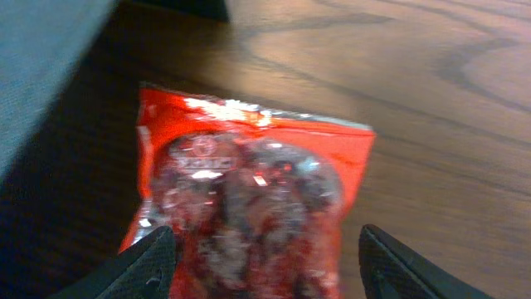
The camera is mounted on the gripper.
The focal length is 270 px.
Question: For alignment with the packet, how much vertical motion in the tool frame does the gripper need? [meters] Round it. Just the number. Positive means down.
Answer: -0.02

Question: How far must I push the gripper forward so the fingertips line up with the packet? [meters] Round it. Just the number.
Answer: 0.02

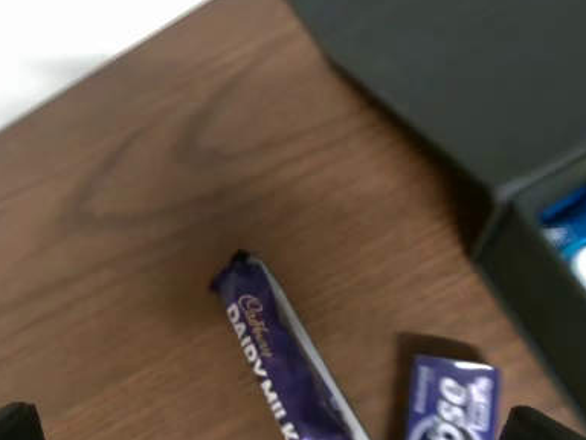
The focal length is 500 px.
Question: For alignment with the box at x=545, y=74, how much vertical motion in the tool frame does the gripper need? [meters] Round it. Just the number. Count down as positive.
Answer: -0.05

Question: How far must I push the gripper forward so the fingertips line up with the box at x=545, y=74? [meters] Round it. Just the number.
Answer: 0.14

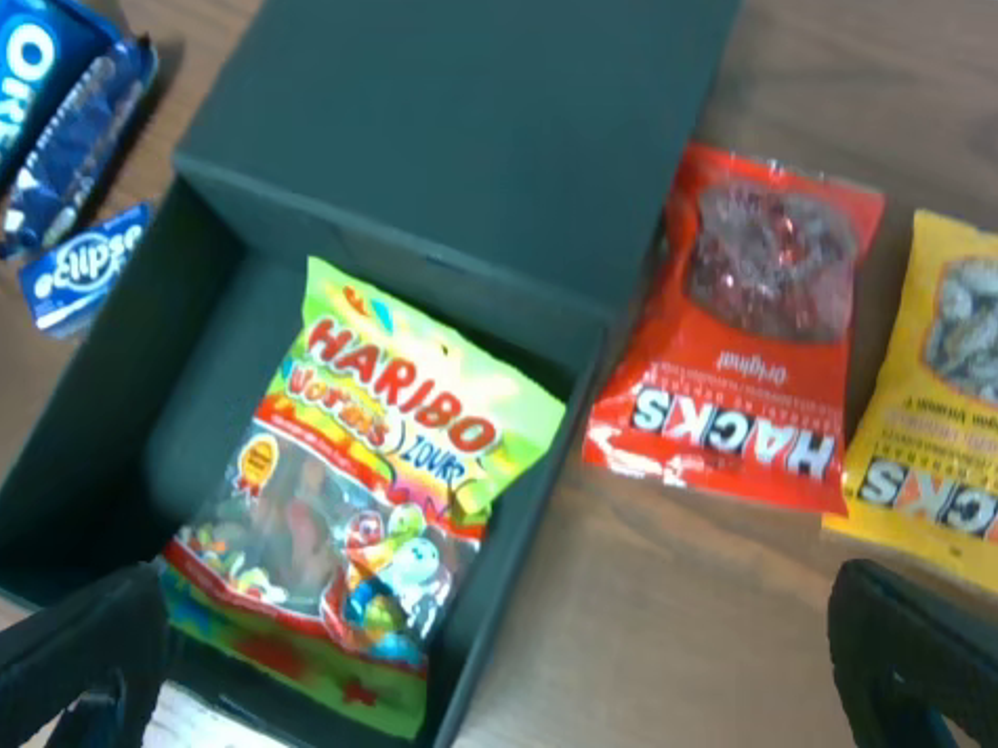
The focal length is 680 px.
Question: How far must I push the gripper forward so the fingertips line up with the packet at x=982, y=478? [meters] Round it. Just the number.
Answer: 0.17

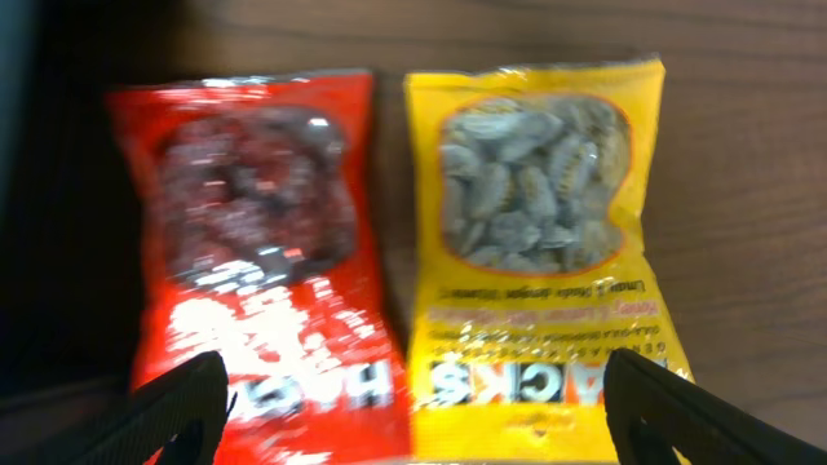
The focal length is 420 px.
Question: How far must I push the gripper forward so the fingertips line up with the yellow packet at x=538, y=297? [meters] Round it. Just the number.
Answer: 0.06

